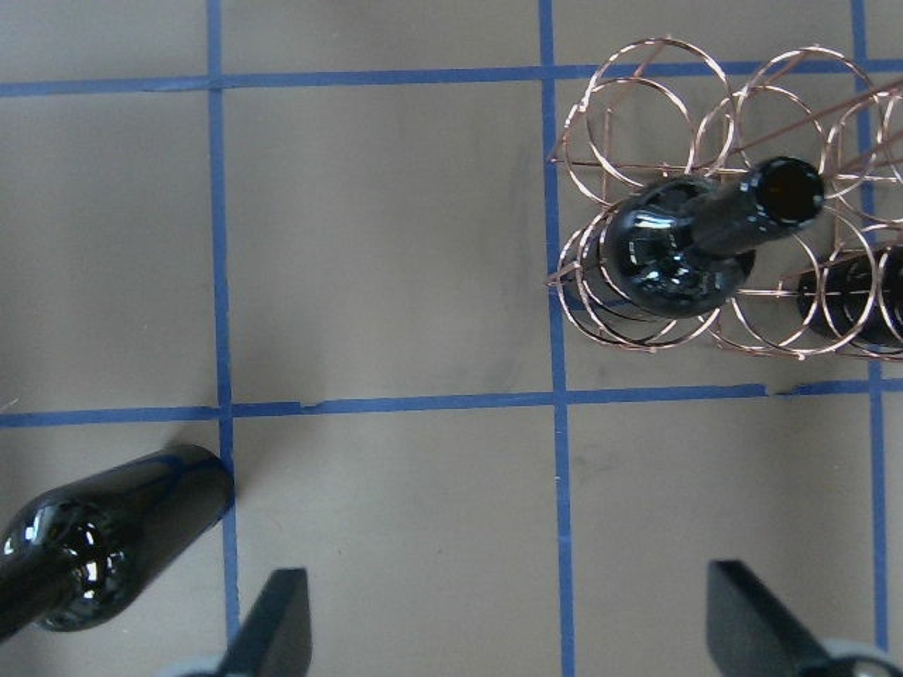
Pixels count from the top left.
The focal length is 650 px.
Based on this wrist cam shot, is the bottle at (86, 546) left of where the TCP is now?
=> Yes.
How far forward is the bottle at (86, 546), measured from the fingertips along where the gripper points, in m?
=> 0.148 metres.
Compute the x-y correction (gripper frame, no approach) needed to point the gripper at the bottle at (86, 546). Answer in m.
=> Left: 0.189 metres, down: 0.055 metres.
